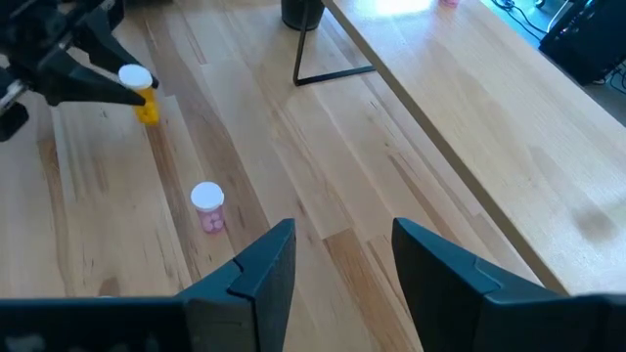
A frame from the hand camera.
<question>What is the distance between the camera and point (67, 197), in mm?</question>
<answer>The estimated depth of point (67, 197) from the camera is 311 millimeters.</answer>
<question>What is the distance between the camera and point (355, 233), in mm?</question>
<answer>The estimated depth of point (355, 233) from the camera is 353 millimeters.</answer>
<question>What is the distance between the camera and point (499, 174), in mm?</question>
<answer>The estimated depth of point (499, 174) from the camera is 235 millimeters.</answer>
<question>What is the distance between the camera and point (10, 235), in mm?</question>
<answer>The estimated depth of point (10, 235) from the camera is 283 millimeters.</answer>
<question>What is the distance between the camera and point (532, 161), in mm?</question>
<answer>The estimated depth of point (532, 161) from the camera is 251 millimeters.</answer>
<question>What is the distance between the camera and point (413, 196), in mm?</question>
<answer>The estimated depth of point (413, 196) from the camera is 396 millimeters.</answer>
